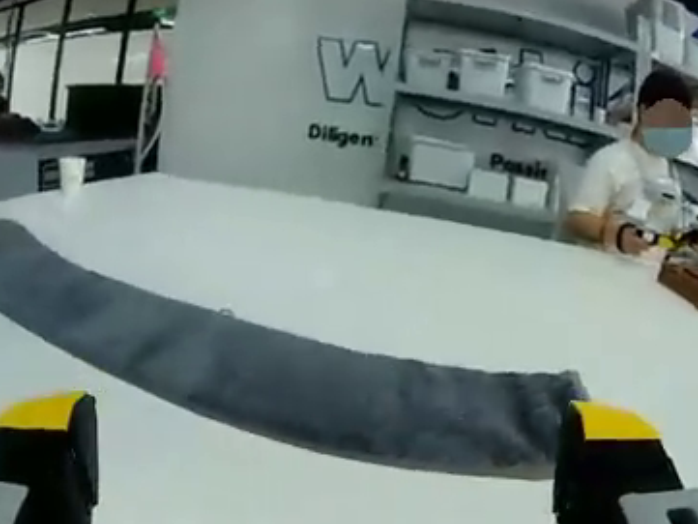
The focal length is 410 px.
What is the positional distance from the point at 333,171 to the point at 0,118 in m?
2.511

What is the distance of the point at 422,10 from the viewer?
2.157 meters

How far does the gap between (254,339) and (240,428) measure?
104 mm

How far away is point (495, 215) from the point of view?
2.646m

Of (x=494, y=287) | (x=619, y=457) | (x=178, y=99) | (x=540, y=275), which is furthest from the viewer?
(x=178, y=99)

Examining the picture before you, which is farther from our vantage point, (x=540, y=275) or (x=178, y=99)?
(x=178, y=99)

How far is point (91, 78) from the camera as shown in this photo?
331.1 centimetres

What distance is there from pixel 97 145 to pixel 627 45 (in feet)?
11.169

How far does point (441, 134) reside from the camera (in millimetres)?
2669

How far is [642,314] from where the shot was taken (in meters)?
0.611

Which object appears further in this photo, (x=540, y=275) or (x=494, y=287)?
(x=540, y=275)

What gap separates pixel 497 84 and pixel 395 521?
7.142 ft

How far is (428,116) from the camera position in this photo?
2.645 m

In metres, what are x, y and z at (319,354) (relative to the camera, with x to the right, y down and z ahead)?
(-0.025, 0.084, 0.361)

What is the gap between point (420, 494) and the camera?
0.240m

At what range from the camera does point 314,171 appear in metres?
2.869

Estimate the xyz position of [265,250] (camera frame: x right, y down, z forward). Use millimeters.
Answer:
(-139, -19, 676)

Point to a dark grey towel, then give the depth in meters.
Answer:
(254, 376), 0.312 meters
